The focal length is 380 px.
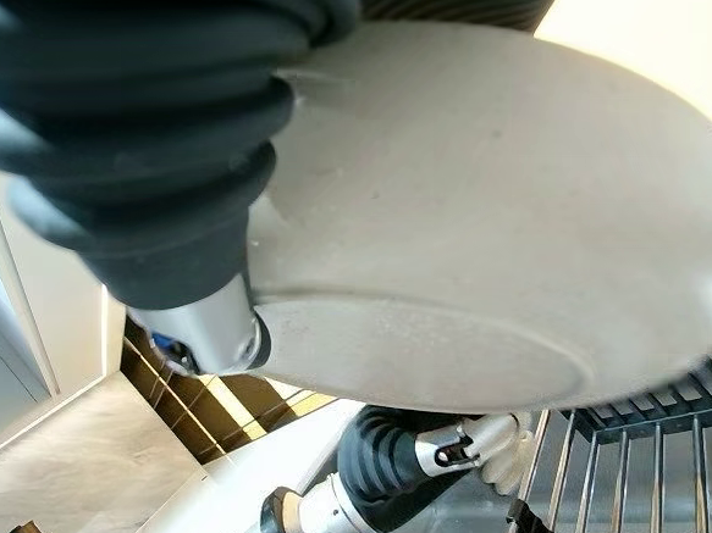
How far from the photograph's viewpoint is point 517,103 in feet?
0.30

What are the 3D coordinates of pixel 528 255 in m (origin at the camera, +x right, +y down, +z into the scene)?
(0.049, -0.003, 0.113)

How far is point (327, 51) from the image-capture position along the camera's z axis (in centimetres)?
8.4

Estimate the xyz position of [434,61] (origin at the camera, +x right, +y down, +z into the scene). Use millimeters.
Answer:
(17, -45, 86)

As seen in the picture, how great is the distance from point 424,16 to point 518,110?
0.098 feet

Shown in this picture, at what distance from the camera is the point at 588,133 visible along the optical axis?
0.10 metres

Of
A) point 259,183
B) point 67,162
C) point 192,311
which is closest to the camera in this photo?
point 67,162

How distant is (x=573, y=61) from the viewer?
8.9 centimetres

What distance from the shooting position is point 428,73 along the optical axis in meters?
0.09

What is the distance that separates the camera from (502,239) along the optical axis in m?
0.11

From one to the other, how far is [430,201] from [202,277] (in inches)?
2.50

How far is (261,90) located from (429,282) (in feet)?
0.24

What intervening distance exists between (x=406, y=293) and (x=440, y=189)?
3.3cm

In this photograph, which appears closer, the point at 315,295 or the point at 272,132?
the point at 272,132

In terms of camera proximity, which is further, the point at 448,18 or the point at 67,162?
the point at 448,18

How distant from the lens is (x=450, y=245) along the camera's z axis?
109 mm

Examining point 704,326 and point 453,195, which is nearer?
point 453,195

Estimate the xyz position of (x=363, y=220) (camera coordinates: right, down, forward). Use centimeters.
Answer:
(0.2, -1.3, 10.6)

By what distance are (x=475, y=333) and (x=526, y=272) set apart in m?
0.03

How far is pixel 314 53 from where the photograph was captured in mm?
84

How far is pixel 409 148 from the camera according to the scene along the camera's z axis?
9.6 cm

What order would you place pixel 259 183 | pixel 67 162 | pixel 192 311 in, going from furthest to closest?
1. pixel 192 311
2. pixel 259 183
3. pixel 67 162

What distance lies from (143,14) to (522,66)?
7.6 centimetres
